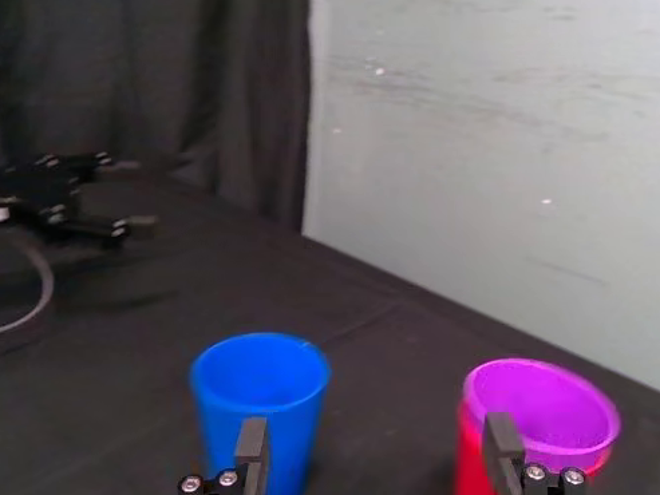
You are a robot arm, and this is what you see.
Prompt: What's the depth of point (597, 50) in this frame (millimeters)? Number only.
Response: 644

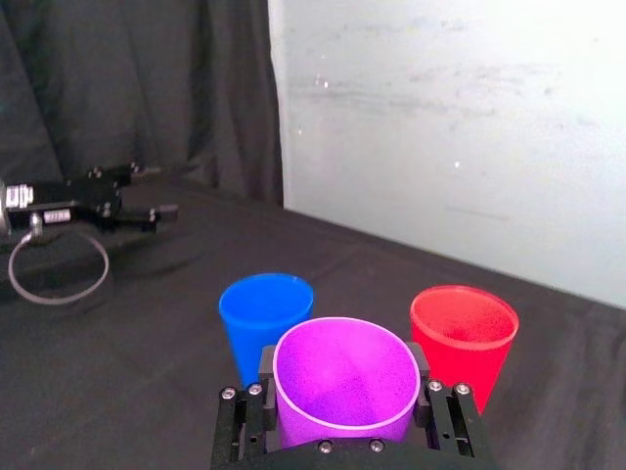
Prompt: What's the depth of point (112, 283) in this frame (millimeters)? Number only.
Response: 444

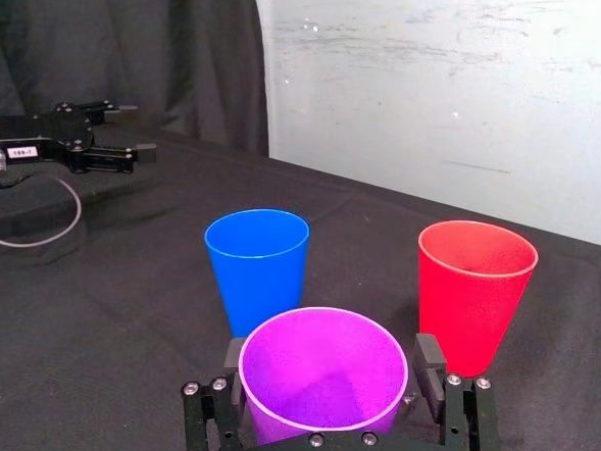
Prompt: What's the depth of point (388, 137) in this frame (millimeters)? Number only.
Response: 811

